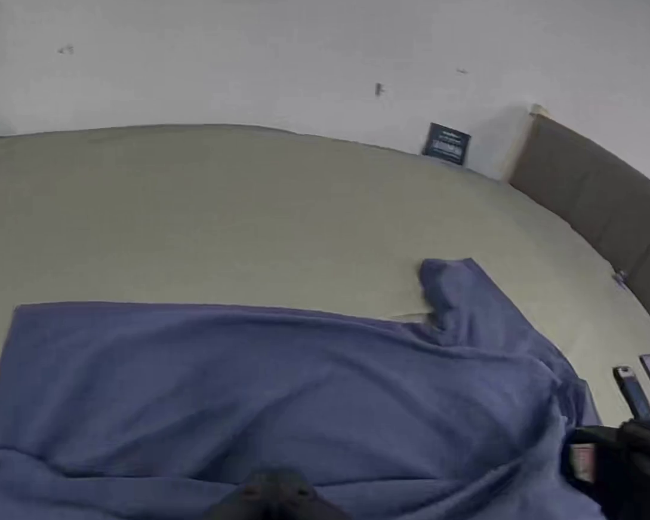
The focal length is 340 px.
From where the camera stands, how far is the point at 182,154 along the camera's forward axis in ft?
2.180

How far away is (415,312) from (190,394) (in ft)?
0.873

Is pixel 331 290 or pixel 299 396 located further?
pixel 331 290

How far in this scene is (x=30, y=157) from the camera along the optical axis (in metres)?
0.582

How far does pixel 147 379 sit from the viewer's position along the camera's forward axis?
23.1 cm

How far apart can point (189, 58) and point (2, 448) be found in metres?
1.037

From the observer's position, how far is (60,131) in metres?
0.792

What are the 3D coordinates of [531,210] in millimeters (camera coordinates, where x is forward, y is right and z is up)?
(928, 630, 177)

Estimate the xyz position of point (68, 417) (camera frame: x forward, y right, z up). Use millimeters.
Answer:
(185, -194, -112)

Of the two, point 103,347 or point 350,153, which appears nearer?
point 103,347

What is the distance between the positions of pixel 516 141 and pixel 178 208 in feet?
4.083

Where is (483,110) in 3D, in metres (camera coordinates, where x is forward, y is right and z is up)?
(1.118, 0.587, 0.569)

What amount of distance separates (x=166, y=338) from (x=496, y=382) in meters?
0.331

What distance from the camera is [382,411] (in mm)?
260

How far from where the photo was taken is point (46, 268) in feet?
1.000

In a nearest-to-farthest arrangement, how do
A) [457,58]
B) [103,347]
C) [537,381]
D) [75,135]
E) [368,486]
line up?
[368,486] → [103,347] → [537,381] → [75,135] → [457,58]

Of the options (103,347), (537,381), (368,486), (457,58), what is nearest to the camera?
(368,486)

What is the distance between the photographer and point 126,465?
172mm

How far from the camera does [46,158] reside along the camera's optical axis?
22.93 inches

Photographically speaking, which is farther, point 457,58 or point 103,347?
point 457,58

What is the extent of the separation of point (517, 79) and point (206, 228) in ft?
4.128

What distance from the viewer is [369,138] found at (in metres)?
1.114

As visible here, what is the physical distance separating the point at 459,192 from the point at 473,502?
0.771 m
